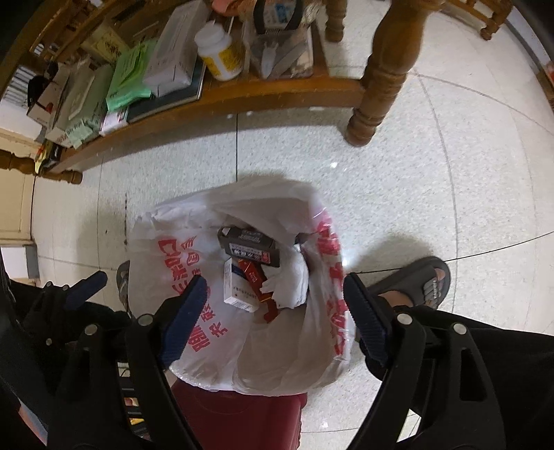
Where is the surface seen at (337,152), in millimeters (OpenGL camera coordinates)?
(123, 142, -407)

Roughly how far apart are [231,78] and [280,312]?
386mm

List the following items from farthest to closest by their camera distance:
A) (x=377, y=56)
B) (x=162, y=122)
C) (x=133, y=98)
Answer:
(x=162, y=122) → (x=133, y=98) → (x=377, y=56)

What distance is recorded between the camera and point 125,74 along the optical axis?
8.88 inches

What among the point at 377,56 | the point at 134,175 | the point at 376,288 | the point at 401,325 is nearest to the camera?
the point at 401,325

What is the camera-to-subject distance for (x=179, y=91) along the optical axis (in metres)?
0.253

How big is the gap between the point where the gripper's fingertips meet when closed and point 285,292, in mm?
216

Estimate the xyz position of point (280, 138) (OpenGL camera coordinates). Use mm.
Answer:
(6, 176, -425)

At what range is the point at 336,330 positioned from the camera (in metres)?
0.189

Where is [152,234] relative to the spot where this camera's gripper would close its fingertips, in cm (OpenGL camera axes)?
(-14.3, 2.3, -8.5)

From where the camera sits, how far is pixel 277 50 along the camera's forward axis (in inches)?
8.00

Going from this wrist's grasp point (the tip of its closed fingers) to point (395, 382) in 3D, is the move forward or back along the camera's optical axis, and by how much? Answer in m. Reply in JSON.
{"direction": "back", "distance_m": 0.087}

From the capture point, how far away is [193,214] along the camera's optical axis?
0.224 m

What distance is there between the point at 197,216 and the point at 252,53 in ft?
0.726

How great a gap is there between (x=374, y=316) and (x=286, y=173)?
1.221 ft

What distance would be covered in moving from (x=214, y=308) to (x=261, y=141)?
33.8 centimetres

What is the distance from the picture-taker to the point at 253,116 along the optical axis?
436mm

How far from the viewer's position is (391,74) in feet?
0.582

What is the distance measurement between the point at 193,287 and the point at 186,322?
0.019 m

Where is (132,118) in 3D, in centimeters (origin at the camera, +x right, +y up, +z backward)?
(-24.8, 17.8, -26.9)

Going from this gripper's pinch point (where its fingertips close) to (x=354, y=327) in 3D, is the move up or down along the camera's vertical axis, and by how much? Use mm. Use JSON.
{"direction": "down", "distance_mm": 63}

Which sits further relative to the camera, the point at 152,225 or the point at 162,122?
the point at 162,122

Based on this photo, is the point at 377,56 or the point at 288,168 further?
the point at 288,168

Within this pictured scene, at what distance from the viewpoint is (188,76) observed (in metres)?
0.235

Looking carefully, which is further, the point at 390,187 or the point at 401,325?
the point at 390,187

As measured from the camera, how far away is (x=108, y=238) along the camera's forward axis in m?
0.485

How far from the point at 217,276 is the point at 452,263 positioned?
0.499 meters
